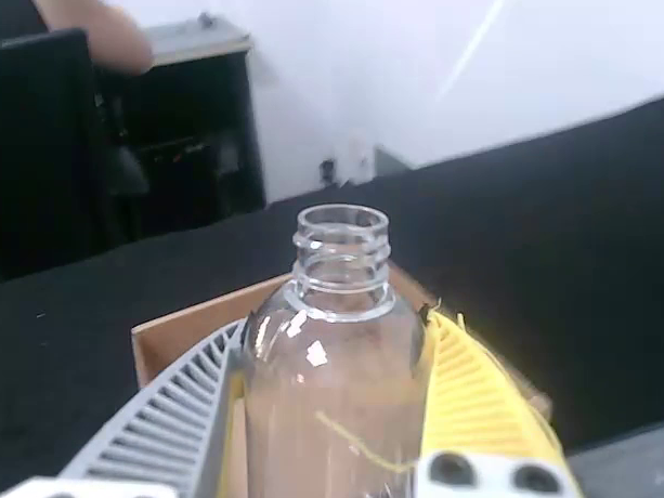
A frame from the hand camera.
The range from the camera to pixel x=473, y=81 is 40.6 in.
The z-distance from the camera to the bottle at x=338, y=357 is 4.1 in.
Pixel x=314, y=272 lies at roughly 4.3 in from the camera.
Between the bottle at x=338, y=357 and pixel x=387, y=23, the distance is 49.0 in.
The depth of pixel x=346, y=304 is 4.3 in.
The direct distance between pixel x=48, y=240 and pixel x=346, y=304 works out to 26.5 in.
Between pixel x=387, y=23 and pixel x=39, y=196, the one that comes first in depth is pixel x=39, y=196.
Comparing how far pixel x=211, y=241 and pixel x=48, y=240 are from the camera, the farther is pixel x=48, y=240.
